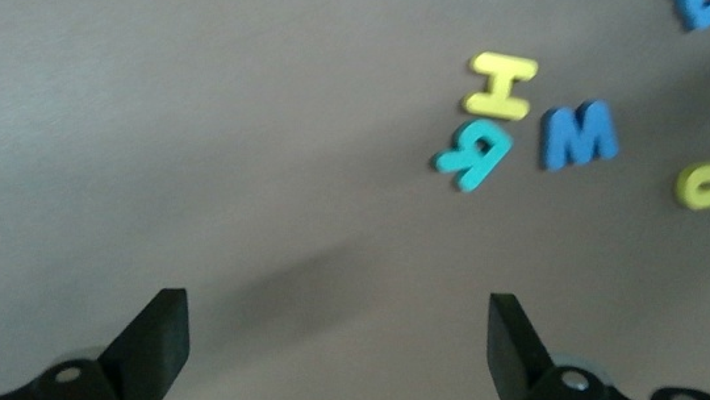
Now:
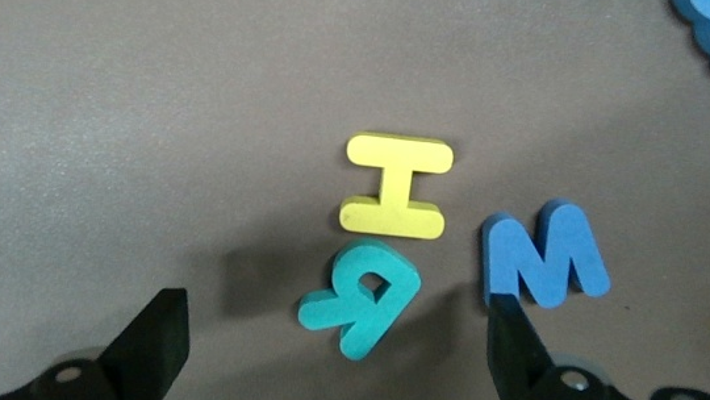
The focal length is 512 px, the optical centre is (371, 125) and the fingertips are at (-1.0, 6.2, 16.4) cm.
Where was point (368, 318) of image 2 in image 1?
[479, 165]
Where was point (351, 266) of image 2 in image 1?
[470, 134]
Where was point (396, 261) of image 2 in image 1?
[497, 132]
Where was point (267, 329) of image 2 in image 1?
[412, 174]
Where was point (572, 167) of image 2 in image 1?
[601, 80]
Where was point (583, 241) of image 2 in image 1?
[604, 124]
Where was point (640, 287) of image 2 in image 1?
[632, 156]
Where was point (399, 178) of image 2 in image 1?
[504, 81]
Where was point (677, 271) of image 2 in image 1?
[654, 146]
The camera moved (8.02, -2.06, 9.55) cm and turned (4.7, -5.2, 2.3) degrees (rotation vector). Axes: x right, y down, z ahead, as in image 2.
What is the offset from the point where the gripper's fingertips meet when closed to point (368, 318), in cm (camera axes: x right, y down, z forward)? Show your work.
Match in image 1: (479, 165)
Lens distortion: small
Corrected for the turn = (479, 165) rotated by (-4.7, 5.2, -2.3) degrees = (532, 204)
Disparity in x = 532 - 368 = 164 px
Pixels from centre = 532 - 371 = 161 px
Depth = (focal length * move right - pixels from centre * move ahead) / disparity = (512 * 8.02 - 161 * 9.55) / 164 = (4106.24 - 1537.55) / 164 = 2568.69 / 164 = 15.7 cm
Right of the camera = (x - centre x) * depth / focal length = (368 - 371) * 15.7 / 512 = -0.1 cm
Down from the camera = (y - centre y) * depth / focal length = (318 - 125) * 15.7 / 512 = 5.9 cm
Offset = (right, down, depth) - fingertips = (-0.1, 5.9, 15.7) - (-1.0, 6.2, 16.4) = (0.9, -0.3, -0.7) cm
If I closed now, would that point be between the fingertips? yes
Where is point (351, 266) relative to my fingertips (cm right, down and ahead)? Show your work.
Match in image 1: (470, 134)
Lens distortion: small
Corrected for the turn = (470, 134) rotated by (-4.7, 5.2, -2.3) degrees = (521, 172)
Disparity in x = 521 - 351 = 170 px
Pixels from centre = 521 - 371 = 150 px
Depth = (focal length * move right - pixels from centre * move ahead) / disparity = (512 * 8.02 - 150 * 9.55) / 170 = (4106.24 - 1432.5) / 170 = 2673.74 / 170 = 15.7 cm
Right of the camera = (x - centre x) * depth / focal length = (351 - 371) * 15.7 / 512 = -0.6 cm
Down from the camera = (y - centre y) * depth / focal length = (266 - 125) * 15.7 / 512 = 4.3 cm
Offset = (right, down, depth) - fingertips = (-0.6, 4.3, 15.7) - (-1.0, 6.2, 16.4) = (0.4, -1.9, -0.7) cm
If I closed now, would that point be between the fingertips? no
